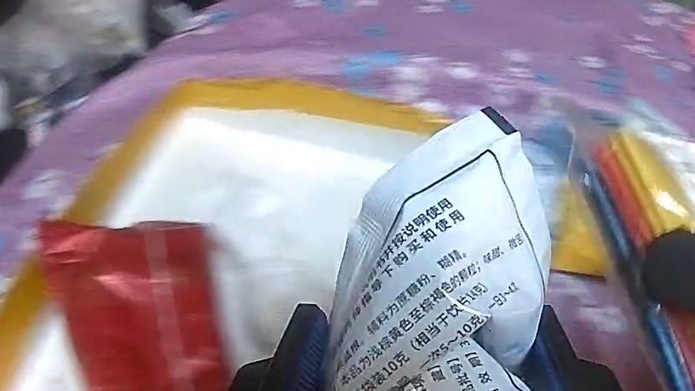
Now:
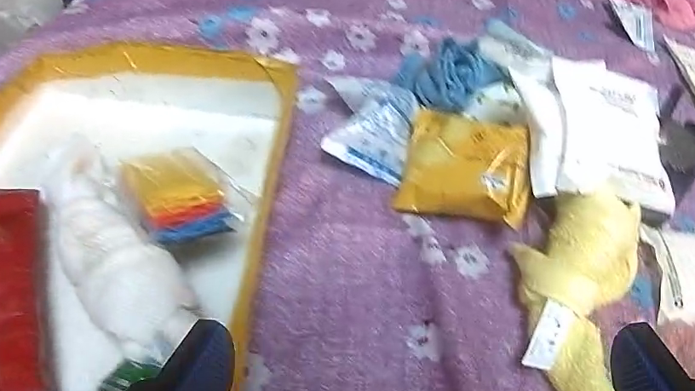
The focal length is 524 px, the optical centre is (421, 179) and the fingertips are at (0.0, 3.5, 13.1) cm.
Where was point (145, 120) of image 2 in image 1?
[299, 159]
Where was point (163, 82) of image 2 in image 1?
[318, 123]
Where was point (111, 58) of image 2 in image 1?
[263, 93]
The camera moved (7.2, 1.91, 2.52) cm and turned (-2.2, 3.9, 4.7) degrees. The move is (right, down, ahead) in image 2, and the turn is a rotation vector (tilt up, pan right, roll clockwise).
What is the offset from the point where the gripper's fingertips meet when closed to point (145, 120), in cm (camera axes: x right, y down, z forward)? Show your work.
Match in image 1: (299, 159)
Lens distortion: too large to triangulate
Depth by eye ≈ 29.2 cm
Right of the camera ≈ -17.2 cm
Down from the camera ≈ -3.7 cm
From the fingertips = (right, down, depth) − fingertips = (-17.2, -3.7, 29.2) − (0.0, 3.5, 13.1) = (-17.2, -7.2, 16.1) cm
Between the fingers? no
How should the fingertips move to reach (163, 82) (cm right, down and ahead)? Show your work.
Match in image 1: (318, 123)
Lens distortion: too large to triangulate
Depth by eye ≈ 29.3 cm
Right of the camera ≈ -16.1 cm
Down from the camera ≈ -6.0 cm
From the fingertips = (right, down, depth) − fingertips = (-16.1, -6.0, 29.3) − (0.0, 3.5, 13.1) = (-16.1, -9.5, 16.2) cm
Between the fingers? no
